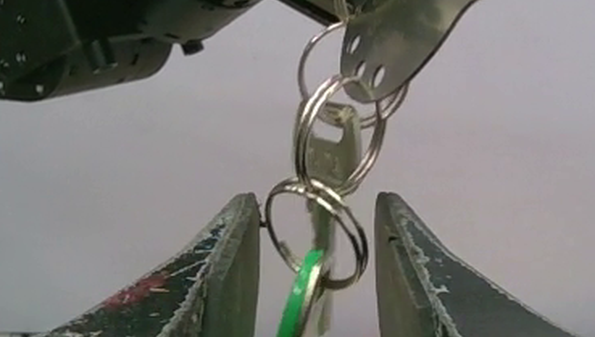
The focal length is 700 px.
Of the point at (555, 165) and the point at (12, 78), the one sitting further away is the point at (555, 165).
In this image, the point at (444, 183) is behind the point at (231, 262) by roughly 66.8 cm.
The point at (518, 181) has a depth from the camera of 78.8 cm.
